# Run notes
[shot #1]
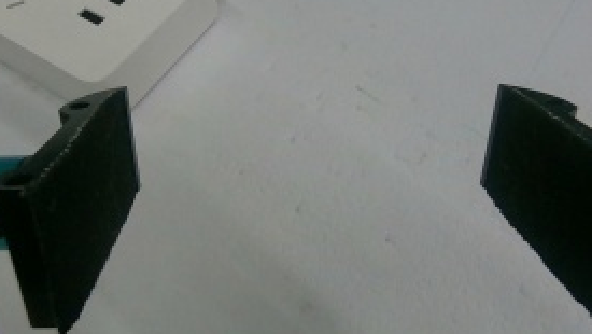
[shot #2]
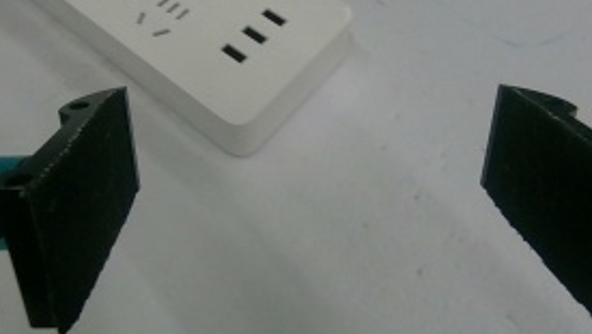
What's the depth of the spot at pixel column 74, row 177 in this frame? In this image, the depth of the spot at pixel column 74, row 177 is roughly 82 millimeters.
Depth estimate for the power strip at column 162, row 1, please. The camera is separated from the power strip at column 162, row 1 by 218 millimeters.
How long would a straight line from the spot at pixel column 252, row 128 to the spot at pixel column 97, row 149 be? The vector from the spot at pixel column 252, row 128 to the spot at pixel column 97, row 149 has a length of 110 millimeters.
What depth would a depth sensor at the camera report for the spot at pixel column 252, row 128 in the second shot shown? Looking through the camera, the spot at pixel column 252, row 128 in the second shot shown is about 199 millimeters away.
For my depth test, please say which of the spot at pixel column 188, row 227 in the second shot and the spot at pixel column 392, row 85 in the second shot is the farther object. Between the spot at pixel column 188, row 227 in the second shot and the spot at pixel column 392, row 85 in the second shot, the greater distance from the camera belongs to the spot at pixel column 392, row 85 in the second shot.
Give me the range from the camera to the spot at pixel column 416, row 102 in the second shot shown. From where the picture was taken, the spot at pixel column 416, row 102 in the second shot shown is about 237 millimeters away.
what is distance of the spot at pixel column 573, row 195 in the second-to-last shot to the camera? The depth of the spot at pixel column 573, row 195 in the second-to-last shot is 85 millimeters.
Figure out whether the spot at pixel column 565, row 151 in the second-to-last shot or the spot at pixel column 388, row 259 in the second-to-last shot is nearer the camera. Of the two, the spot at pixel column 388, row 259 in the second-to-last shot and the spot at pixel column 565, row 151 in the second-to-last shot, the one nearest the camera is the spot at pixel column 565, row 151 in the second-to-last shot.
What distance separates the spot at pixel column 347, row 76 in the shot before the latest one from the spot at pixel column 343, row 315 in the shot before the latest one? The distance separating the spot at pixel column 347, row 76 in the shot before the latest one and the spot at pixel column 343, row 315 in the shot before the latest one is roughly 112 millimeters.
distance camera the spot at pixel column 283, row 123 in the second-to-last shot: From where the picture was taken, the spot at pixel column 283, row 123 in the second-to-last shot is about 214 millimeters away.
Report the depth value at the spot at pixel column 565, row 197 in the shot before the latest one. The distance from the camera to the spot at pixel column 565, row 197 in the shot before the latest one comes out to 87 millimeters.
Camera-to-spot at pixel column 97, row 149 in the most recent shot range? The range from the camera to the spot at pixel column 97, row 149 in the most recent shot is 92 millimeters.
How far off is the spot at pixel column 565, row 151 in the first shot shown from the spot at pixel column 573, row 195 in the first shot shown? The spot at pixel column 565, row 151 in the first shot shown lies at a distance from the spot at pixel column 573, row 195 in the first shot shown of about 8 millimeters.
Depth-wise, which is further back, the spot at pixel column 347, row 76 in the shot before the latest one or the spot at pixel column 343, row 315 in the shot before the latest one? Seen from the camera, of the spot at pixel column 347, row 76 in the shot before the latest one and the spot at pixel column 343, row 315 in the shot before the latest one the further one is the spot at pixel column 347, row 76 in the shot before the latest one.
